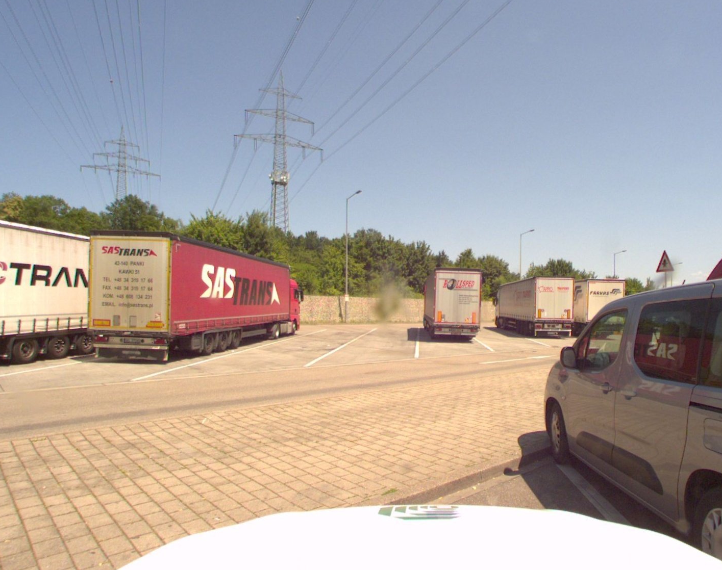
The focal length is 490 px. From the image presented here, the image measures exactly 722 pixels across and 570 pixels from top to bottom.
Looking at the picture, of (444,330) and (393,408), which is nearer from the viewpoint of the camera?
(393,408)

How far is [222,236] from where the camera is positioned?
4487 centimetres

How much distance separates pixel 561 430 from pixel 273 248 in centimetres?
4338

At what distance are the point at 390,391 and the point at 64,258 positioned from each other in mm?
13410

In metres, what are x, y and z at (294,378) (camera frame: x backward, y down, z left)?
(-12.61, 2.33, 1.61)

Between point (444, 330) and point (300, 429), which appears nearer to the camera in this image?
point (300, 429)

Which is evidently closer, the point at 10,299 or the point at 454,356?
the point at 10,299

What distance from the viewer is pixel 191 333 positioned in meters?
17.0

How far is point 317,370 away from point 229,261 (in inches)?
309

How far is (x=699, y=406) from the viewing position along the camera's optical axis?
252 cm

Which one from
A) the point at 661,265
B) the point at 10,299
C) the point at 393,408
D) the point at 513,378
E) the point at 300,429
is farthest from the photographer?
the point at 661,265

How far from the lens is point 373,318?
51.4 m

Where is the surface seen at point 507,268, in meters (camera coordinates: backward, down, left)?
(-72.72, -2.41, -22.30)

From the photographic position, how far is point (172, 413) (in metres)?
7.95

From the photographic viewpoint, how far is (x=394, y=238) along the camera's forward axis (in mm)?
59499

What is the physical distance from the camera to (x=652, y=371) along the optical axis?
3.05m

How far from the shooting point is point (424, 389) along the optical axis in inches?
362

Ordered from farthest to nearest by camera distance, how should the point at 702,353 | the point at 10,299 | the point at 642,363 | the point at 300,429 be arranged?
the point at 10,299, the point at 300,429, the point at 642,363, the point at 702,353

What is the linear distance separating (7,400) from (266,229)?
3743 centimetres

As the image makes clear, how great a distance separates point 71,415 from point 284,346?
15.1m

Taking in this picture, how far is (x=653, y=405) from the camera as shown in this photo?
9.91 feet

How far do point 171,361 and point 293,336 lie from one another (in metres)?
13.1

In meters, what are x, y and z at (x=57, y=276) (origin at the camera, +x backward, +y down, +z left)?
(-16.89, -0.23, 9.51)
